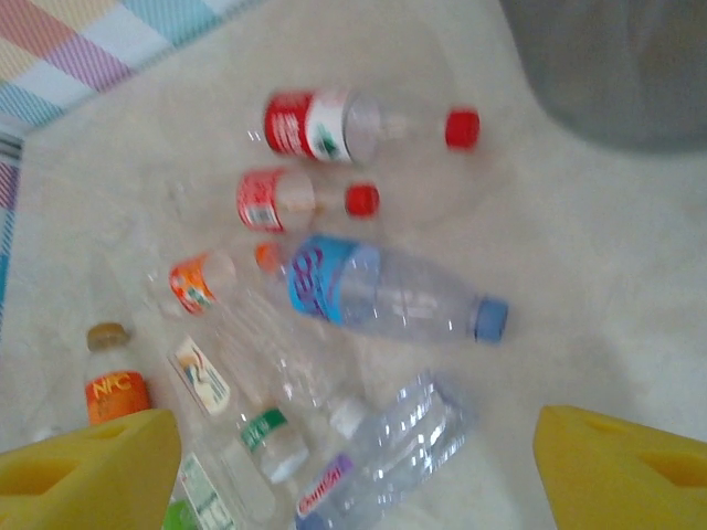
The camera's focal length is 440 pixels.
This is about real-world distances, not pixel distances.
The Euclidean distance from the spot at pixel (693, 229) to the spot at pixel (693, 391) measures 4 in.
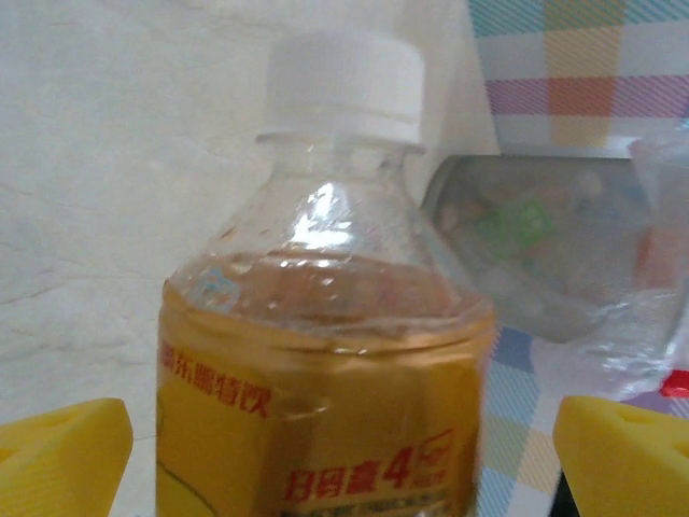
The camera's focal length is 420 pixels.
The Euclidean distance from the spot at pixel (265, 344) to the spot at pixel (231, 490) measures 1 in.
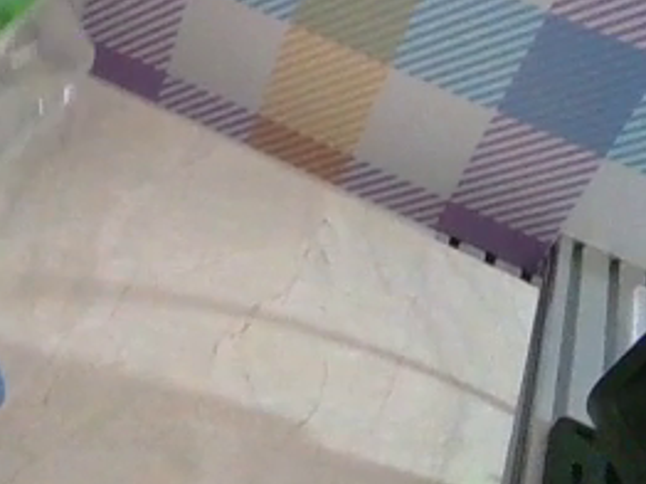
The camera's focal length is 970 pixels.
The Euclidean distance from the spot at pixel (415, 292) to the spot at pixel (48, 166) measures 11 in.
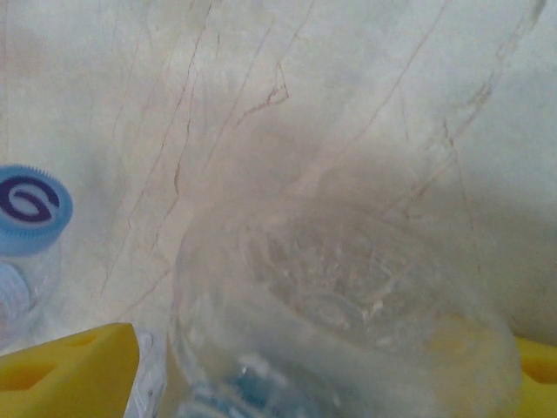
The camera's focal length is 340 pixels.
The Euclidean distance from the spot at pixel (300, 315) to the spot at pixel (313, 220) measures 1 in.
